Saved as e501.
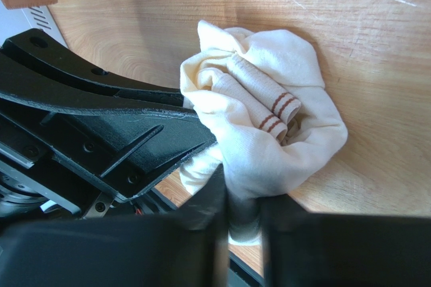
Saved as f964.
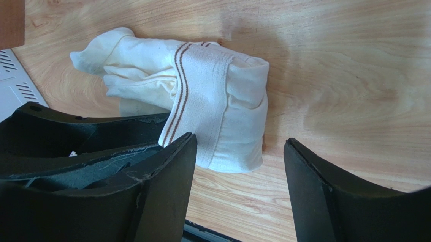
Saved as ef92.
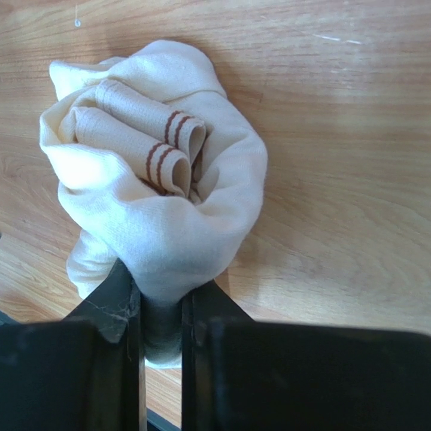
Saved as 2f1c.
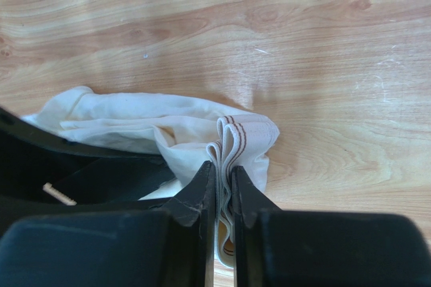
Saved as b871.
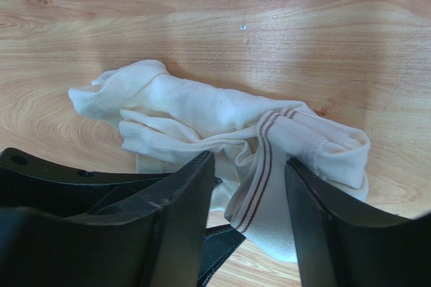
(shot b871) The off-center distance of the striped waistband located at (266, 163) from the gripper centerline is 9 mm to the right.
